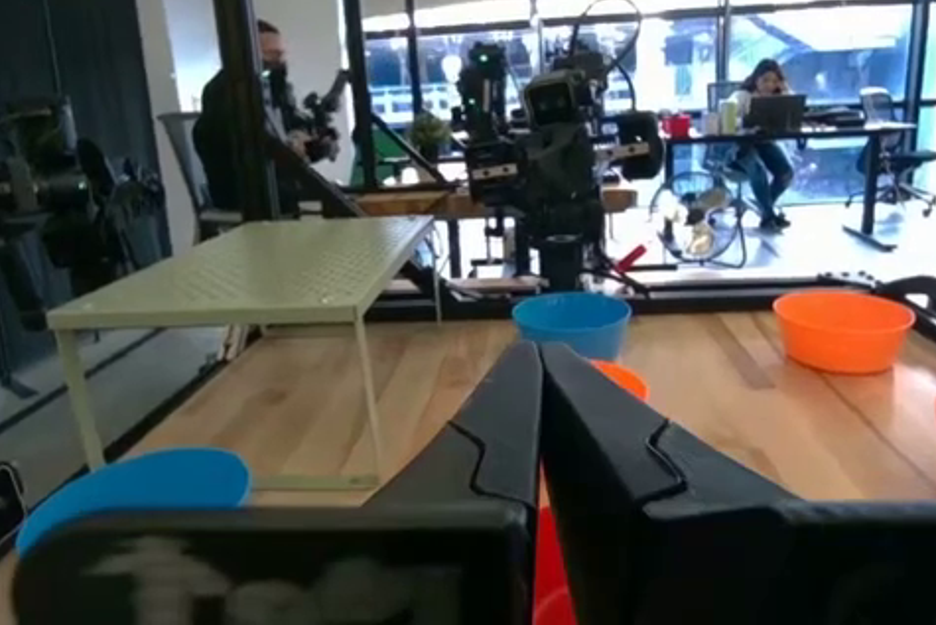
[request] If the frame stays fixed, which way must the picture move to put the small round blue plastic bowl located at (184, 478) in the centre, left or right?
Options: left | right
[reply] right
[request] Would the perforated plate located at (284, 271) appear on the right or left if this photo were shown mirrored?
Options: right | left
[reply] right
